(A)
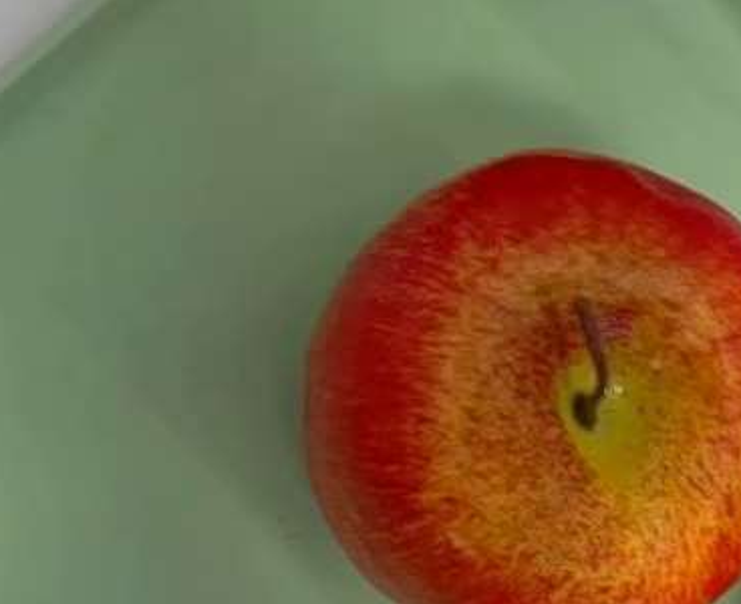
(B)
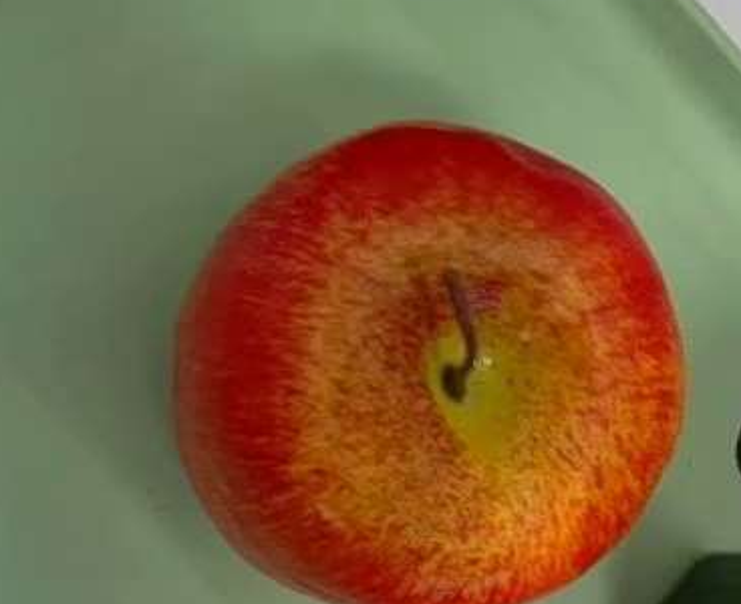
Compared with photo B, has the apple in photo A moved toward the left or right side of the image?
right
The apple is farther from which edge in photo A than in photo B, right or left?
left
